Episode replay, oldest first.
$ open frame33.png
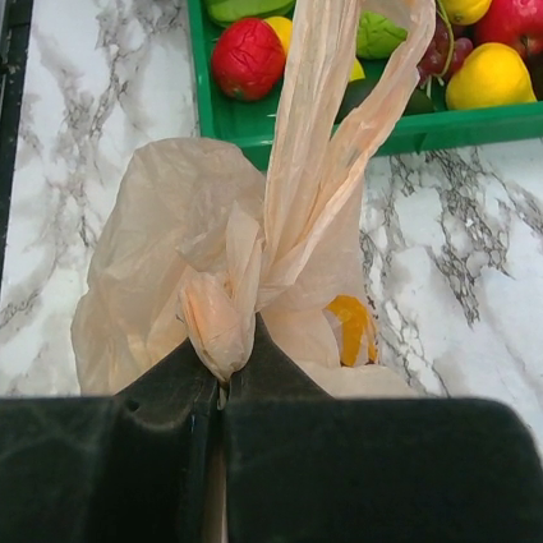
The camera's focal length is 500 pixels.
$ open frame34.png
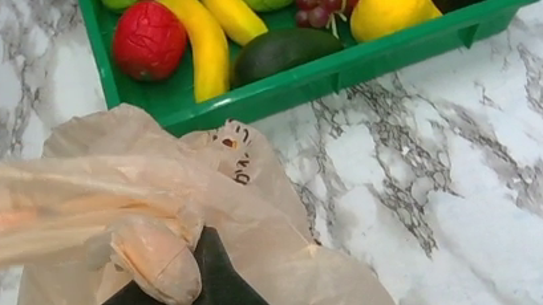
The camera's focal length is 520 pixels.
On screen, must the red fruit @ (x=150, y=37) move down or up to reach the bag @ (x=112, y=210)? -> Down
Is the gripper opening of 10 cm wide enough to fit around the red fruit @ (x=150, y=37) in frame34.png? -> Yes
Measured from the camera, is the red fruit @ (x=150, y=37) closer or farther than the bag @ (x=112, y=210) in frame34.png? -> Farther
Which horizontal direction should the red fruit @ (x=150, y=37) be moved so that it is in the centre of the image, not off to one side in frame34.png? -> Right
